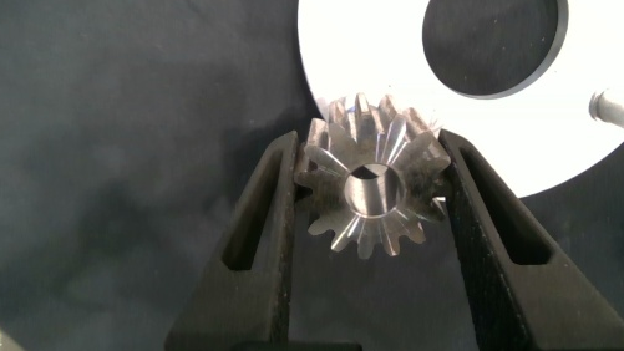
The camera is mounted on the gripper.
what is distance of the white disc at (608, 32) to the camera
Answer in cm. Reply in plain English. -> Roughly 13.2cm from the viewpoint.
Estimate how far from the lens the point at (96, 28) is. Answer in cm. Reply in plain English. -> That's 15.4cm.
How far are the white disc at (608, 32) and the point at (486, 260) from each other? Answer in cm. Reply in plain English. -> Roughly 10.8cm in a straight line.
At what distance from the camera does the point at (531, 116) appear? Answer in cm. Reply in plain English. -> Approximately 14.6cm.
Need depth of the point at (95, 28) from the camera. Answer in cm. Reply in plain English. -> 15.4cm, roughly.
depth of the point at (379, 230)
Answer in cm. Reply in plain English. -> That's 10.9cm.
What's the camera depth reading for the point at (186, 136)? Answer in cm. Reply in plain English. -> Close to 16.8cm.
